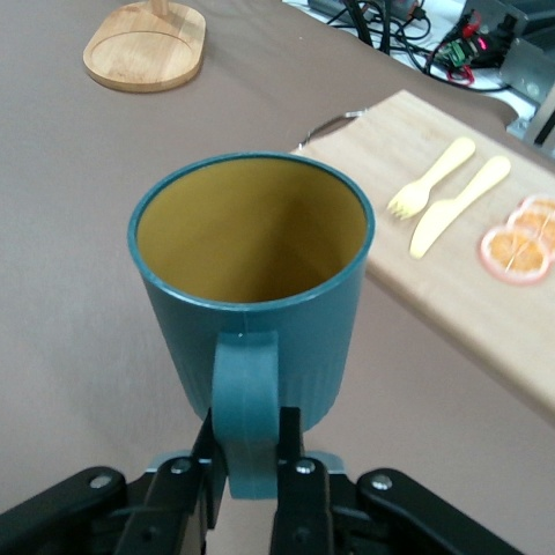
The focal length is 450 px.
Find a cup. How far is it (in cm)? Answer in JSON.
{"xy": [250, 242], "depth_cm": 20.3}
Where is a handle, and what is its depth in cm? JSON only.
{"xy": [460, 149], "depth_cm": 45.8}
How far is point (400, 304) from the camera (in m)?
0.364
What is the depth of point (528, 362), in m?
0.325
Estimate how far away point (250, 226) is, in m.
0.196
